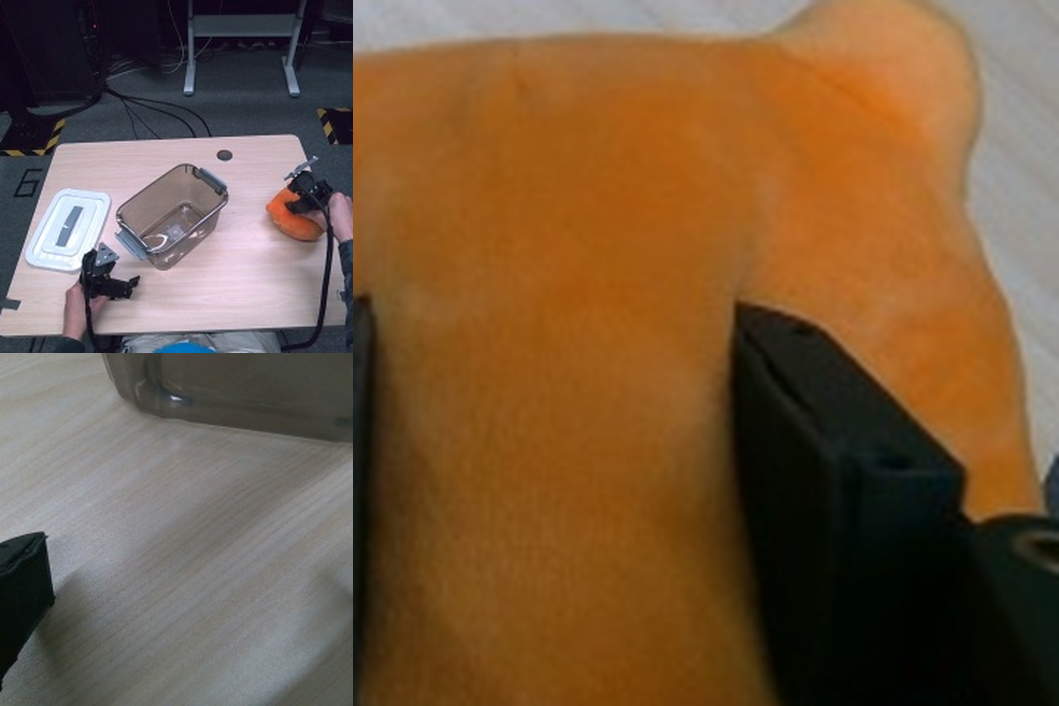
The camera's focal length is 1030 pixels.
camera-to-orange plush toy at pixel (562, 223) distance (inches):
4
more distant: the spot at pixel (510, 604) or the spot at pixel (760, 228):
spot at pixel (760, 228)
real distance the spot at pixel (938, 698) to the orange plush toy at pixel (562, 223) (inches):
2
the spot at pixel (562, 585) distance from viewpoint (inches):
3
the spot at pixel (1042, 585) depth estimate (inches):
3
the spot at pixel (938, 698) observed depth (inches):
3
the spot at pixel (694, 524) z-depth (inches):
3
